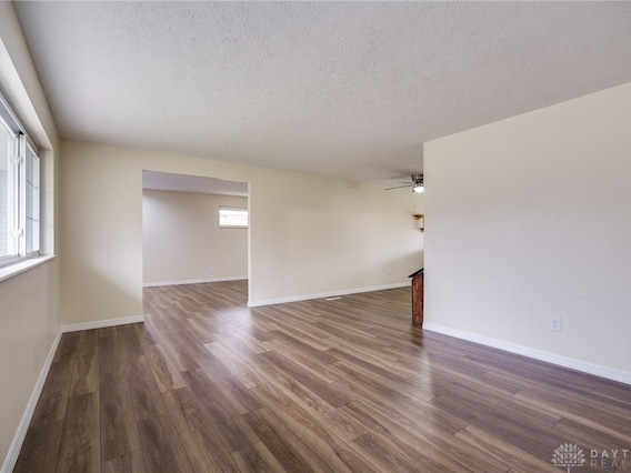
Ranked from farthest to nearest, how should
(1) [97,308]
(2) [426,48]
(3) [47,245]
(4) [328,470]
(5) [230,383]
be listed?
(1) [97,308], (3) [47,245], (5) [230,383], (2) [426,48], (4) [328,470]

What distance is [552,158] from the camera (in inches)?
105

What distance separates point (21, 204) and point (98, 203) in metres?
1.46

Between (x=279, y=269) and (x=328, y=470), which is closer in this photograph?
(x=328, y=470)

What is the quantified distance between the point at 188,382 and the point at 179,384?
63 millimetres

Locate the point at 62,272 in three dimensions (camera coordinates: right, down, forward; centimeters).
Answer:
(-296, 42, 360)

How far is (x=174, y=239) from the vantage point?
7.32m

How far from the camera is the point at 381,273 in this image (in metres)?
6.58

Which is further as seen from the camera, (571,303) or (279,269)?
(279,269)

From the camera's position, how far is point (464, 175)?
3337mm

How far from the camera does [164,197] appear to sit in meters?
7.25

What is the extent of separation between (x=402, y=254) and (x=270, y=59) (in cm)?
568

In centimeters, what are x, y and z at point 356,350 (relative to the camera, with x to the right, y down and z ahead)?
(41, 113, 302)

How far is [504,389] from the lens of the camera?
2218 millimetres

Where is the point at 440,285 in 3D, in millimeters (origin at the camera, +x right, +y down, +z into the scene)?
(1484, 584, 3565)

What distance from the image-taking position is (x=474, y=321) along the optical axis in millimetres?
3233

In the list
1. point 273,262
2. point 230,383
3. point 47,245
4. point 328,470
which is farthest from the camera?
point 273,262

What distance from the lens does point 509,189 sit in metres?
2.96

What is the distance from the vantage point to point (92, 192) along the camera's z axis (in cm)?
377

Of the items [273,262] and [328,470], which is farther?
[273,262]

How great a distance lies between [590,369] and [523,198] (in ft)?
5.03

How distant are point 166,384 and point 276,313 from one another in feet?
7.39

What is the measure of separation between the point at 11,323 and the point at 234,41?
77.9 inches
